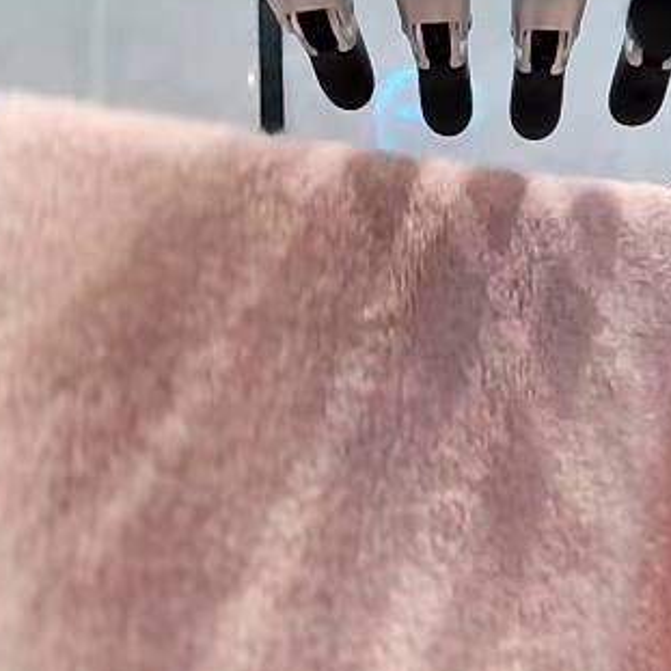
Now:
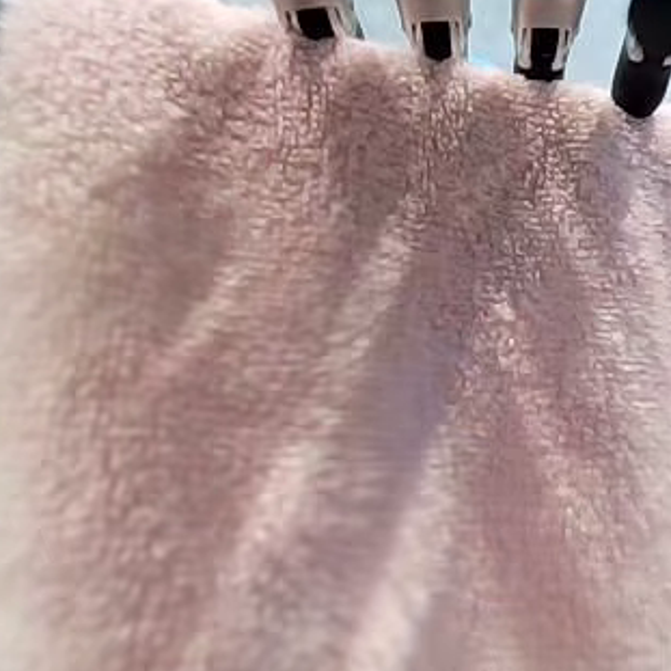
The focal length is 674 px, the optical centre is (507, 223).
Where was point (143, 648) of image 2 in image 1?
out of view
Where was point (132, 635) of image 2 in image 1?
out of view
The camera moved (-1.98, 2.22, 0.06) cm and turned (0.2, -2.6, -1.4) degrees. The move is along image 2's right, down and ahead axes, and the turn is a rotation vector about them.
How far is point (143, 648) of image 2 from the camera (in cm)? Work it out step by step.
Same point in image 1: out of view, so can't triangulate
Estimated depth ≈ 13.5 cm
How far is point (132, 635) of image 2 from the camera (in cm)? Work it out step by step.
Same point in image 1: out of view, so can't triangulate
Estimated depth ≈ 13.5 cm
